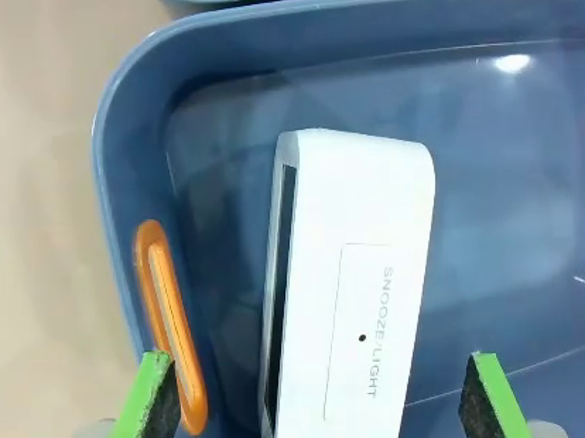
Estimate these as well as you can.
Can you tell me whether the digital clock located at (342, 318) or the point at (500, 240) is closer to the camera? The digital clock located at (342, 318) is in front.
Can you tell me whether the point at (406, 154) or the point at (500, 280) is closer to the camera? The point at (406, 154) is in front.
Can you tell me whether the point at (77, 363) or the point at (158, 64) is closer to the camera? The point at (158, 64) is in front.
